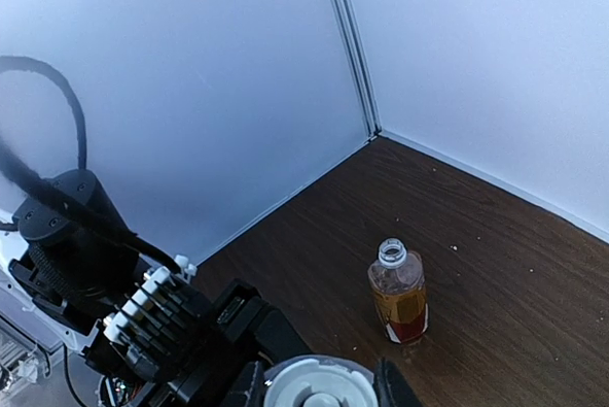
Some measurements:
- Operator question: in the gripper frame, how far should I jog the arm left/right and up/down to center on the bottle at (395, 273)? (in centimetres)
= right 9, down 15
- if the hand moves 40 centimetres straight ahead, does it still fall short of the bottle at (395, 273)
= No.
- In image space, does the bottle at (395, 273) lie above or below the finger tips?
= Above.
